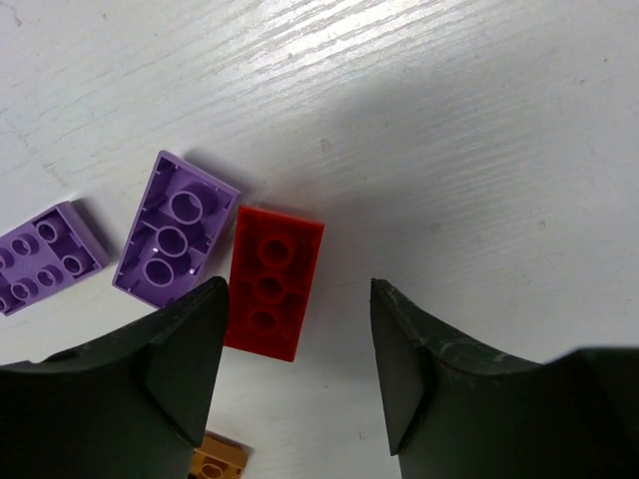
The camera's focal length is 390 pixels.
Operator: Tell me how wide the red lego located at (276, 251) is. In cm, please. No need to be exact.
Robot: 3 cm
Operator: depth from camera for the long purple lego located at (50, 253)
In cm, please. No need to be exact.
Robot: 17 cm
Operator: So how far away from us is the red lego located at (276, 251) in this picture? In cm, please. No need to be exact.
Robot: 15 cm
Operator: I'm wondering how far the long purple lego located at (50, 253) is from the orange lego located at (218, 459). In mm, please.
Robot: 138 mm
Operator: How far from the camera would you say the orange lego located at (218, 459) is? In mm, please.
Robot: 214 mm
